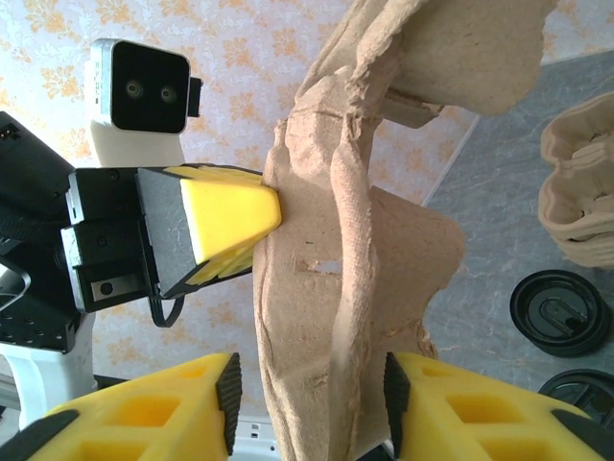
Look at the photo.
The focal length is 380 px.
side offset the lid at (557, 309) - 281 mm to the right
fingertips to the lid at (557, 309) along approach axis - 271 mm
